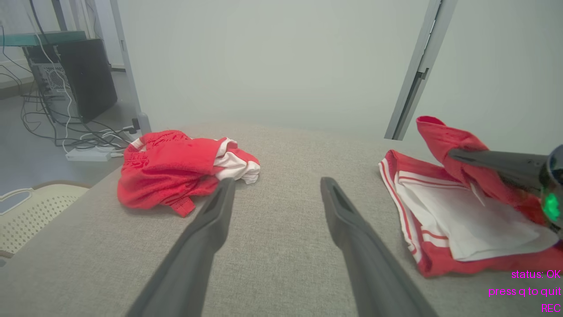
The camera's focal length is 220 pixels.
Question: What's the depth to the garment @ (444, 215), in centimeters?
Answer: 24 cm

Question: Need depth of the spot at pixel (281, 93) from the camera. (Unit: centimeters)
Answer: 74 cm

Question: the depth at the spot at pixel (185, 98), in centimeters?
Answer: 80 cm

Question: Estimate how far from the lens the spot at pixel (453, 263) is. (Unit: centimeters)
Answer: 20 cm

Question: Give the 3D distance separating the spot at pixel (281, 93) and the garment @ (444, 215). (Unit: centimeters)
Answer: 62 cm

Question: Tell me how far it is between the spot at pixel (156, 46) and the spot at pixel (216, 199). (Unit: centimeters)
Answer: 86 cm

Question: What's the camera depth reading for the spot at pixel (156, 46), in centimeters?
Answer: 72 cm

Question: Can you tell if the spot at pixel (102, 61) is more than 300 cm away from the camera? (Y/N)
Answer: N

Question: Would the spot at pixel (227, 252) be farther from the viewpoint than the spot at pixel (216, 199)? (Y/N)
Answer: Y

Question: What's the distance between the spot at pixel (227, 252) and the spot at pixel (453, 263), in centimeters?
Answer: 22 cm

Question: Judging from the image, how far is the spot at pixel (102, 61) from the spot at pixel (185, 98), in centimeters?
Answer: 129 cm

